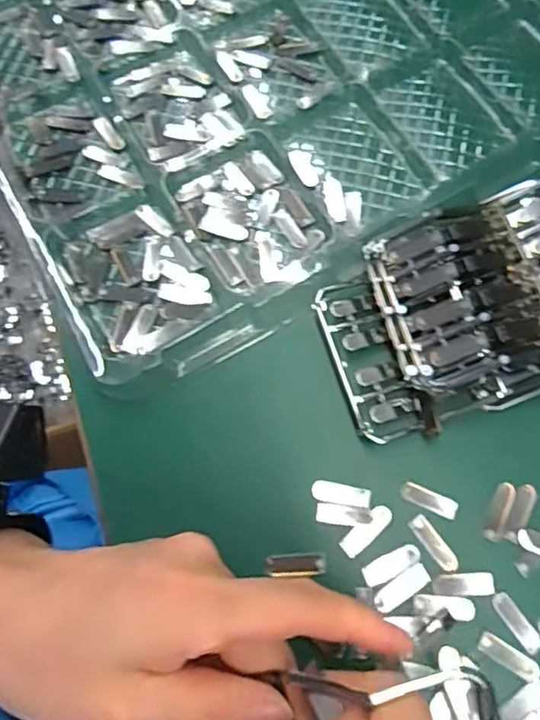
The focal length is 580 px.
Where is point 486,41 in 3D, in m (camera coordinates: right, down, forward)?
(0.150, -0.221, 0.359)

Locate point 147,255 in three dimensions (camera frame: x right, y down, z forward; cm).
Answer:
(-6.6, -6.3, 34.0)

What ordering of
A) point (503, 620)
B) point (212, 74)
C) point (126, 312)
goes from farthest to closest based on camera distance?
1. point (212, 74)
2. point (126, 312)
3. point (503, 620)

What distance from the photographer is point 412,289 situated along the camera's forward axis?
0.295 metres

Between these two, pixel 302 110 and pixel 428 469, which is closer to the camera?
pixel 428 469

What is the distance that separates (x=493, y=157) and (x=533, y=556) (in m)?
0.227

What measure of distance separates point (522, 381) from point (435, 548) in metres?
0.093

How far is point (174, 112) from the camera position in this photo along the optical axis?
0.369 meters

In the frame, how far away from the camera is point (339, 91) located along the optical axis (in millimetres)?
359

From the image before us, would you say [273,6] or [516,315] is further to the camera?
[273,6]

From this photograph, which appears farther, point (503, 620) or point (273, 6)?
point (273, 6)

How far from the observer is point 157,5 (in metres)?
0.394

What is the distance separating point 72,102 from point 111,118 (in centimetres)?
3.1

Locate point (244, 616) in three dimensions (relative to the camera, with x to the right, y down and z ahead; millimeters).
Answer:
(-6, 81, 204)

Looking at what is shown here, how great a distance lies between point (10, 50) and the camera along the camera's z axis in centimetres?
39.0

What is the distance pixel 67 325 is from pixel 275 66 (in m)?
0.213

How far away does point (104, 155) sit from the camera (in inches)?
14.29

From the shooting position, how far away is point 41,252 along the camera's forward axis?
13.00 inches

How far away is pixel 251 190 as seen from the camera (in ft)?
1.137

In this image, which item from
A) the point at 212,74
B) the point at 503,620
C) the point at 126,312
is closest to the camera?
the point at 503,620

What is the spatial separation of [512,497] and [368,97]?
255 millimetres

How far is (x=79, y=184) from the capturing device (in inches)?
14.22
